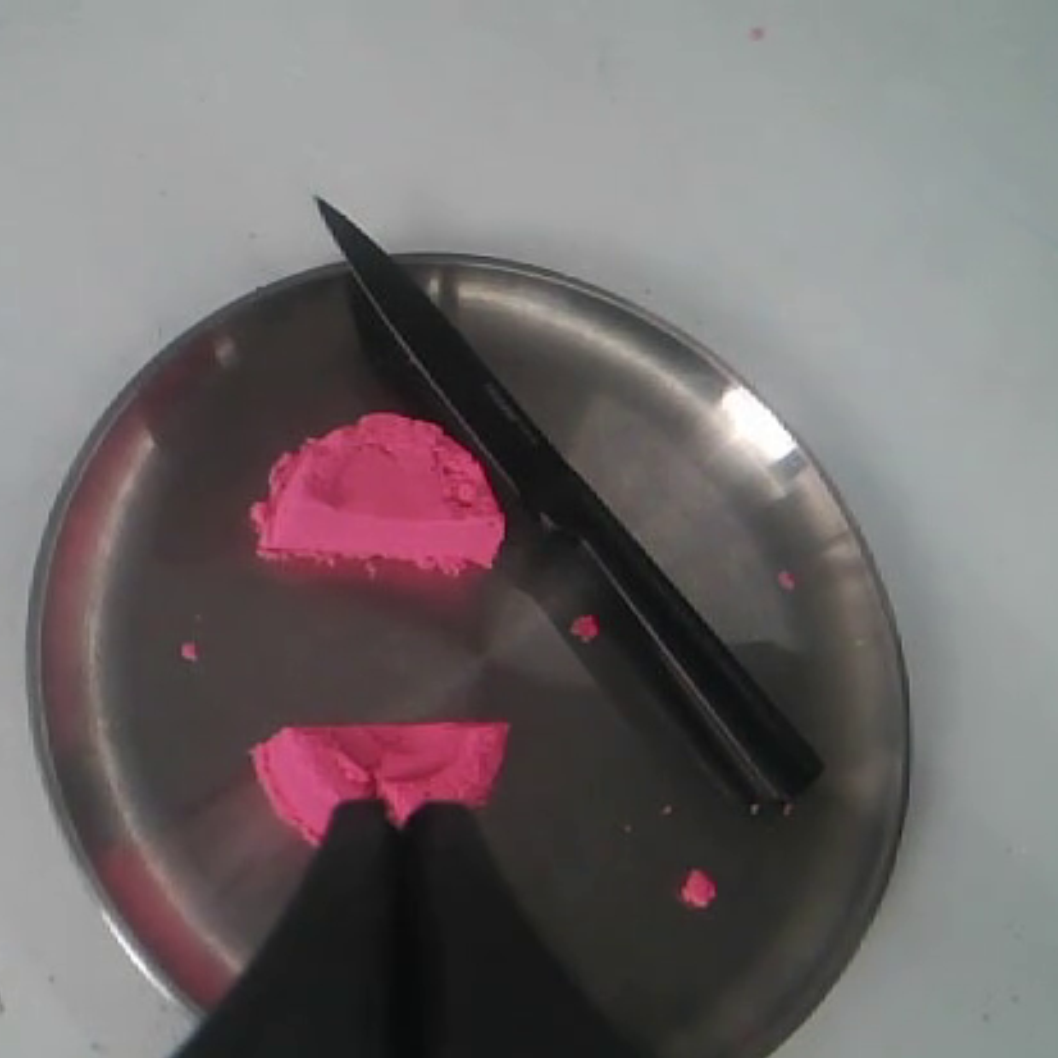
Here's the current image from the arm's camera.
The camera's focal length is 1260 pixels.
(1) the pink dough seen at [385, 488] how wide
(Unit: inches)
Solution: My estimate is 1.7 in.
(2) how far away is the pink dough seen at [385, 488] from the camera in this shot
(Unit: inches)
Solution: I'd estimate 14.2 in.
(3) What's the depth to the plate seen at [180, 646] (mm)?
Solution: I'd say 355 mm.
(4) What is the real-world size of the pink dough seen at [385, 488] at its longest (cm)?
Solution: Estimated 6.6 cm.
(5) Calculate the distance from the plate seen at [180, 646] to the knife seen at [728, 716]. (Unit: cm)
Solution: About 16.3 cm.
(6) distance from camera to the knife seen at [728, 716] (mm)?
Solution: Looks like 377 mm.
